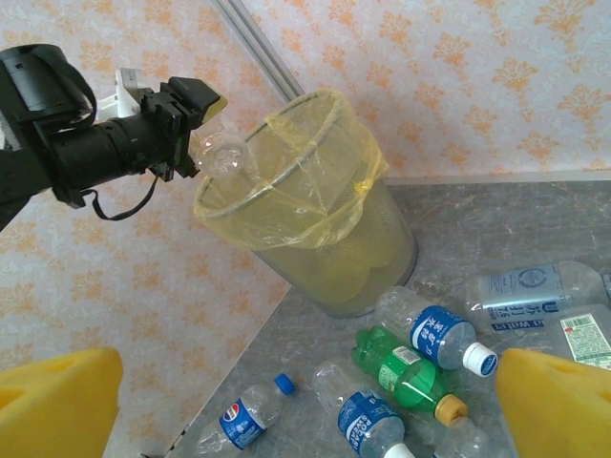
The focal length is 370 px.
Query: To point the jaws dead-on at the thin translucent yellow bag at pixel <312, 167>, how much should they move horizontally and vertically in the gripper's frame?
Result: Go 0.3cm right and 5.5cm down.
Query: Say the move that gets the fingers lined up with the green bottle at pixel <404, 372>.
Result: 10.6cm right and 25.7cm down, then it's aligned.
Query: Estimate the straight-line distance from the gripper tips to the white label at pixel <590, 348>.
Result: My estimate: 34.6cm.
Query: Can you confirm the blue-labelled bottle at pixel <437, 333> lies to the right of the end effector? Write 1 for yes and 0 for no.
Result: 1
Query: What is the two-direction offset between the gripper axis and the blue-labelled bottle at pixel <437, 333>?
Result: Move the gripper 14.5cm right and 22.1cm down.
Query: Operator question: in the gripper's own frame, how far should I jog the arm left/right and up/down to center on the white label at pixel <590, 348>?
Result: Go 24.6cm right and 16.7cm down.
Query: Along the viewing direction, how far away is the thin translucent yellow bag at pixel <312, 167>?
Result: 42.8cm from the camera.
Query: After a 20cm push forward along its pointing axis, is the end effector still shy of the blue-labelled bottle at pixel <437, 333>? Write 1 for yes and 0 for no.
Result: 1
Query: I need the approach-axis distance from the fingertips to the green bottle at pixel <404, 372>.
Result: Something like 23.4cm.
